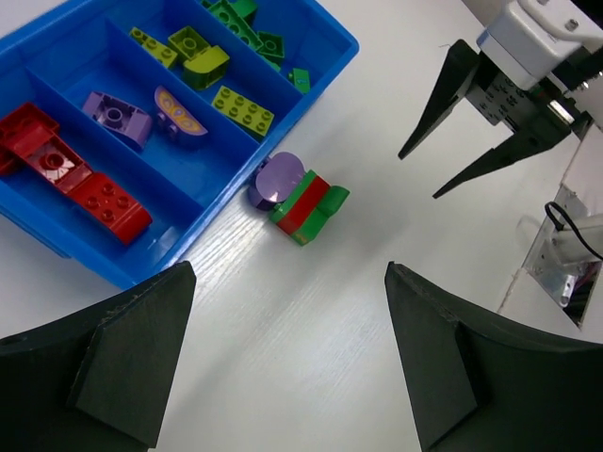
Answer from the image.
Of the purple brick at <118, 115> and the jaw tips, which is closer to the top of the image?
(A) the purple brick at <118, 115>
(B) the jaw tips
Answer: A
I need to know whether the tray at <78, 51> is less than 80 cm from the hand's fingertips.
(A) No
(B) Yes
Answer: B
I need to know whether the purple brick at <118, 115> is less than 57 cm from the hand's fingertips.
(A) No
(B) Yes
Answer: B
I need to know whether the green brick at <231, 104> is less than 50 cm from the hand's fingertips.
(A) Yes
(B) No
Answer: A
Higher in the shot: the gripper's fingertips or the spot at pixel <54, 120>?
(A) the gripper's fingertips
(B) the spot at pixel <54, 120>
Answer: B
